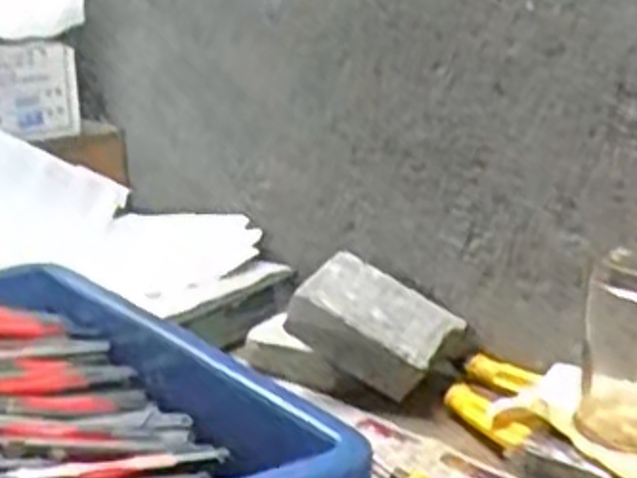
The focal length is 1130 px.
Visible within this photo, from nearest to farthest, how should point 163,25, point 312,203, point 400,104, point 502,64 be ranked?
point 502,64 → point 400,104 → point 312,203 → point 163,25

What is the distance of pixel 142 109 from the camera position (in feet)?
2.604

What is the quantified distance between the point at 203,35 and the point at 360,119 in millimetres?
150

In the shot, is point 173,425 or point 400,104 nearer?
point 173,425

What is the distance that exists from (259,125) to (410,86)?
5.26 inches

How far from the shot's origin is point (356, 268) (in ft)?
2.009

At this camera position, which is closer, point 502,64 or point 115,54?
point 502,64

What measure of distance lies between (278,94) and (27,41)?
0.188 m

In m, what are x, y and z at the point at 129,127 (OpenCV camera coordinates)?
(-0.135, -0.080, 0.805)

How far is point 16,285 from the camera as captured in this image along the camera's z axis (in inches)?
22.52

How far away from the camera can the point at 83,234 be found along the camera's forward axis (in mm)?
623

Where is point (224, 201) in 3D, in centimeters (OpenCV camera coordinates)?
(-6.2, -2.5, 74.2)

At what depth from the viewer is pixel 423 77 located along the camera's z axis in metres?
0.602

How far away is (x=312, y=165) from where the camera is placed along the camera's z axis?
684 millimetres

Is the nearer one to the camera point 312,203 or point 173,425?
point 173,425

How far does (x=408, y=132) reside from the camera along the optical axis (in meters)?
0.618

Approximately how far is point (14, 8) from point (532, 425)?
1.464ft

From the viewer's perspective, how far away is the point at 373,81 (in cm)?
62.9

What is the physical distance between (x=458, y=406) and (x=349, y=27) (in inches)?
8.92

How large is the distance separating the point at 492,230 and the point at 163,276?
201 millimetres

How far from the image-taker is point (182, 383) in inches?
19.41

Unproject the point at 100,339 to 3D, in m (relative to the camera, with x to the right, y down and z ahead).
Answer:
(-0.101, 0.047, 0.522)

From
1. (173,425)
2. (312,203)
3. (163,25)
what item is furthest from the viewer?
(163,25)
